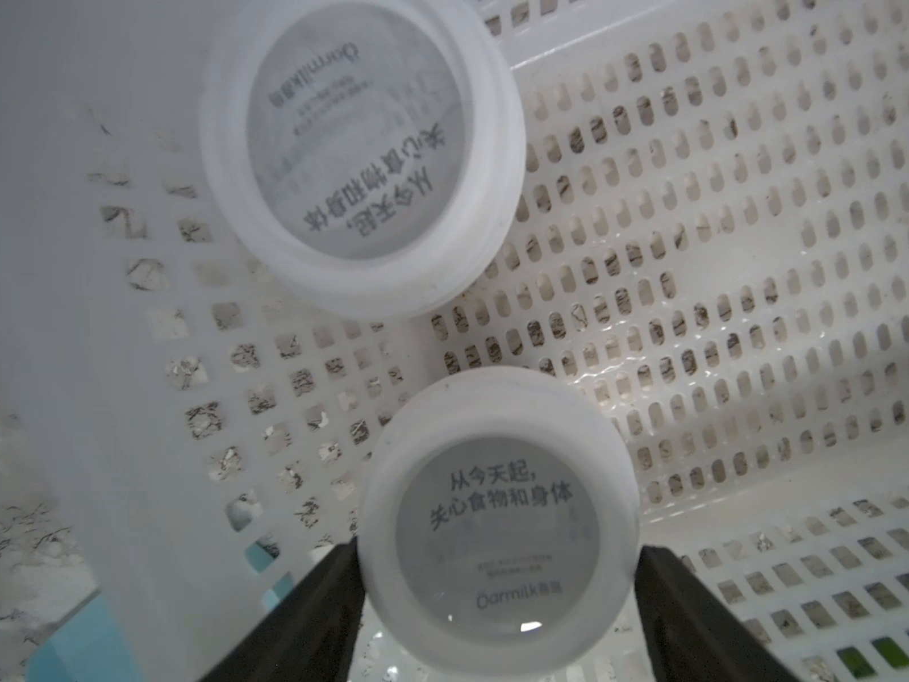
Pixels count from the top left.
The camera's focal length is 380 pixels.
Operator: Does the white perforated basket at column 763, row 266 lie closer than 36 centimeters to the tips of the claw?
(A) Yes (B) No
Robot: (A)
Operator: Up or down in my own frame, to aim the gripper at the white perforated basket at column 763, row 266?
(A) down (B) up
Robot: (B)
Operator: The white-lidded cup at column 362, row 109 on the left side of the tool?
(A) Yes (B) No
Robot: (A)
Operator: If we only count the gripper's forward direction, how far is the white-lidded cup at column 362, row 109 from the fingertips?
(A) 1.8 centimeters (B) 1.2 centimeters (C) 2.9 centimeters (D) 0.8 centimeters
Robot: (C)
